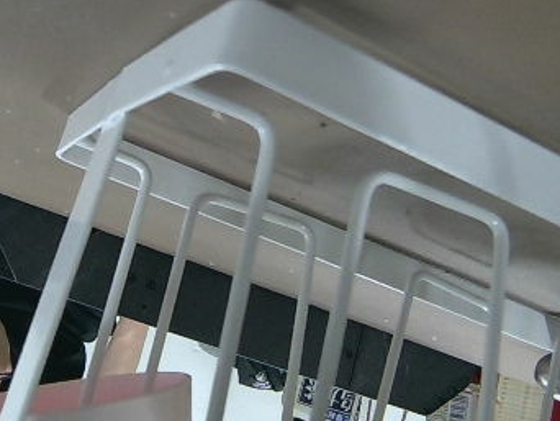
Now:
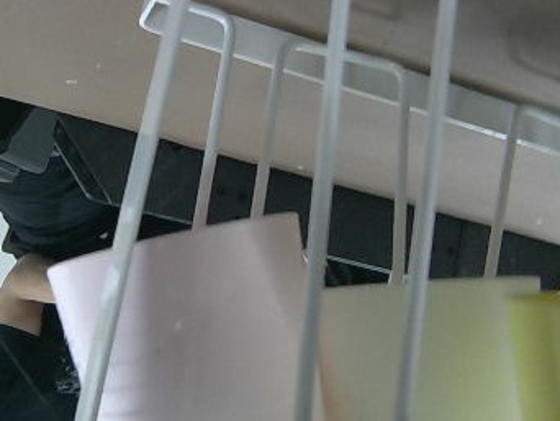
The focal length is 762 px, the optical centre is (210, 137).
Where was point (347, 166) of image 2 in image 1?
[261, 272]
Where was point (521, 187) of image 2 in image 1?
[419, 314]
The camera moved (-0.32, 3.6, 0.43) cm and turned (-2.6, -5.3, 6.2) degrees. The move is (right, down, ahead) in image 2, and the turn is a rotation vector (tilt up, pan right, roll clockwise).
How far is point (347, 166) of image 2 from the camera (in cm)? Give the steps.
Same point in image 1: (261, 272)
Lens distortion: small
Corrected for the turn = (261, 272) rotated by (2.6, 5.3, -6.2) degrees = (344, 228)
Shift in y = 228 - 166 = 62 px
Pixels from centre = 228 - 137 = 91 px
Depth = (focal length * move down - pixels from centre * move ahead) / shift = (762 * 3.6 - 91 * 0.43) / 62 = (2743.2 - 39.13) / 62 = 2704.07 / 62 = 43.6 cm
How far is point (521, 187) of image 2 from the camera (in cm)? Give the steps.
Same point in image 1: (419, 314)
Lens distortion: small
Corrected for the turn = (419, 314) rotated by (2.6, 5.3, -6.2) degrees = (511, 255)
Shift in y = 255 - 187 = 68 px
Pixels from centre = 255 - 137 = 118 px
Depth = (focal length * move down - pixels from centre * move ahead) / shift = (762 * 3.6 - 118 * 0.43) / 68 = (2743.2 - 50.74) / 68 = 2692.46 / 68 = 39.6 cm
